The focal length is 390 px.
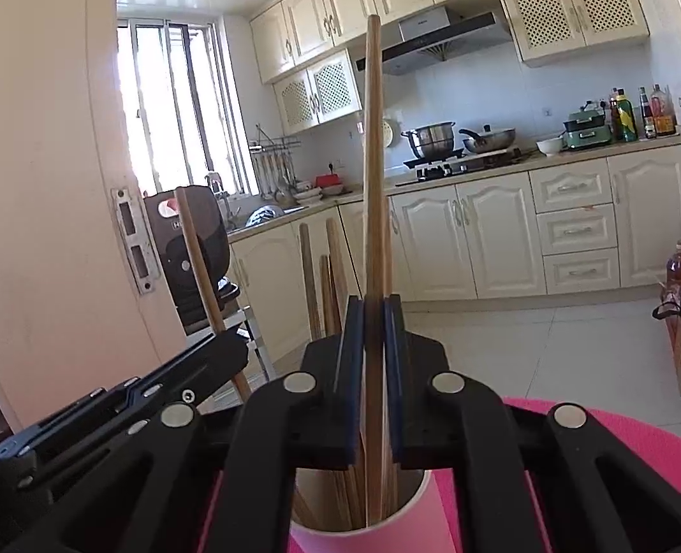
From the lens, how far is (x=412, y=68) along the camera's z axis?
232.7 centimetres

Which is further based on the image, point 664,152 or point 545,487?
point 664,152

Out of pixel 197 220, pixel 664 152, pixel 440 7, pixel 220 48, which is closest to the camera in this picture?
pixel 197 220

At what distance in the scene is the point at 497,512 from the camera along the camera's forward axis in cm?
5.0

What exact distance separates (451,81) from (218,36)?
181.0cm

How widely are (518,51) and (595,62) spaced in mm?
490

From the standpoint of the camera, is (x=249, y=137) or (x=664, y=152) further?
(x=249, y=137)

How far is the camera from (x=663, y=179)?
133.2 centimetres

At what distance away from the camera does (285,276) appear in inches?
86.22

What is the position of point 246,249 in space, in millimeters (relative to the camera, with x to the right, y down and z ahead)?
(-485, -130, 1995)

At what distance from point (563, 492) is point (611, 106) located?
7.431 ft

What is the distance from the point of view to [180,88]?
2.43 m

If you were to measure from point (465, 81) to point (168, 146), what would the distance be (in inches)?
79.97

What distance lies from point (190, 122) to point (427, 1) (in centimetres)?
179.6

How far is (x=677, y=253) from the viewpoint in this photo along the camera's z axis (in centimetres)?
129.1

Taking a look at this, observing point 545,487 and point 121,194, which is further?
point 121,194

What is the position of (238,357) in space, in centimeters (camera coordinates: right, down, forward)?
(-4.4, 3.6, 16.5)

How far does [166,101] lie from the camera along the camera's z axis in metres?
2.36

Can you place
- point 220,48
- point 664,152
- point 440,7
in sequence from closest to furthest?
point 664,152 < point 440,7 < point 220,48

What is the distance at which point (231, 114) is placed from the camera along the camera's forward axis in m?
2.66

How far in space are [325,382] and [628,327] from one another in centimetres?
190.5

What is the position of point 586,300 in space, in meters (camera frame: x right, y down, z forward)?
(1.291, 0.177, 1.801)

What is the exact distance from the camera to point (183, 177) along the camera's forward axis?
2494mm
